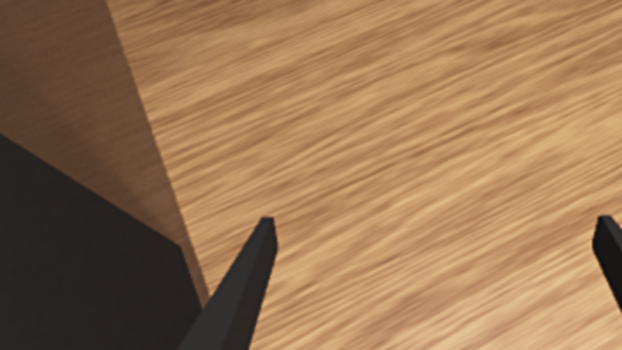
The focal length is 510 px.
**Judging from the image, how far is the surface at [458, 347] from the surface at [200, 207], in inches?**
10.8in

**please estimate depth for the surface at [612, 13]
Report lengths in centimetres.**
52.0cm

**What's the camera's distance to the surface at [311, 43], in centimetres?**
57.6cm

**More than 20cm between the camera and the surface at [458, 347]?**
yes

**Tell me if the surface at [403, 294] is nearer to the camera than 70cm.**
yes

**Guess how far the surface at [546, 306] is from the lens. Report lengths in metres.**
0.417m

